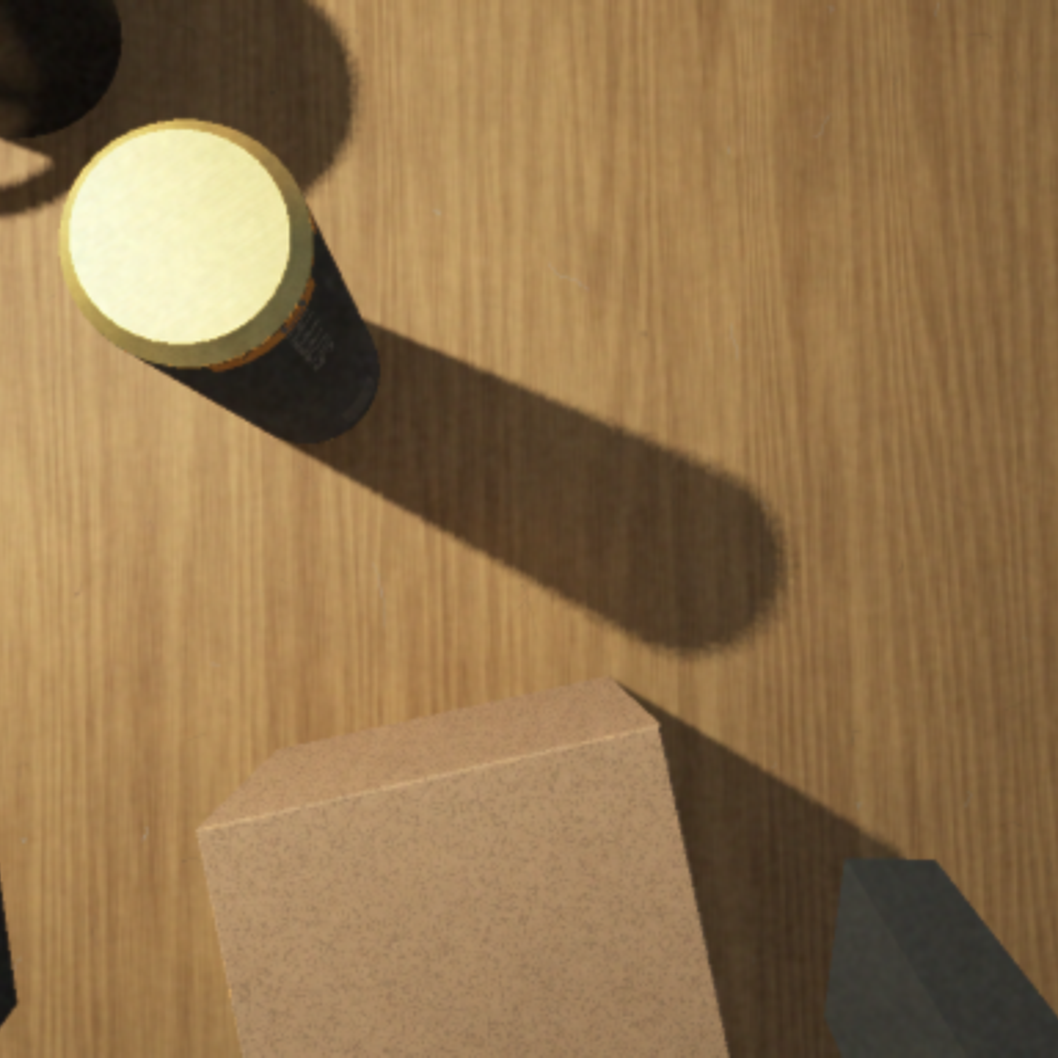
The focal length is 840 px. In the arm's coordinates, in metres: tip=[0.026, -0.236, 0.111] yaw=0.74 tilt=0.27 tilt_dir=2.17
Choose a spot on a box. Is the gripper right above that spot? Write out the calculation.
Box: at (467, 891)
Spot straight below the gripper: (457, 683)
Offset right in the picture ≈ 0.006 m
Offset up in the picture ≈ -0.039 m
Picture right, in the arm's axes = (cos(yaw), sin(yaw)) = (cos(0.74), sin(0.74)) = (0.738, 0.674)
Picture up, in the arm's axes = (-sin(yaw), cos(yaw)) = (-0.674, 0.738)
Move = offset right · picture right + offset up · picture up = 0.006 · (0.738, 0.674) + (-0.039) · (-0.674, 0.738) = (0.031, -0.025) m
Goal = tip + move = (0.026, -0.236) + (0.031, -0.025) = (0.057, -0.261) m
Length of the move = √(0.031² + (-0.025)²) = 0.040 m
Lined up (within 0.02 m)? 0.040 ≥ 0.02, so no
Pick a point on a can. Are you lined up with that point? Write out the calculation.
Can: at (219, 279)
Spot straight below the gripper: (457, 683)
Offset right in the picture ≈ -0.049 m
Offset up in the picture ≈ 0.104 m
Picture right, in the arm's axes = (cos(yaw), sin(yaw)) = (cos(0.74), sin(0.74)) = (0.738, 0.674)
Picture up, in the arm's axes = (-sin(yaw), cos(yaw)) = (-0.674, 0.738)
Move = offset right · picture right + offset up · picture up = -0.049 · (0.738, 0.674) + 0.104 · (-0.674, 0.738) = (-0.106, 0.044) m
Goal = tip + move = (0.026, -0.236) + (-0.106, 0.044) = (-0.080, -0.192) m
Length of the move = √((-0.106)² + 0.044²) = 0.115 m
Lined up (within 0.02 m)? 0.115 ≥ 0.02, so no
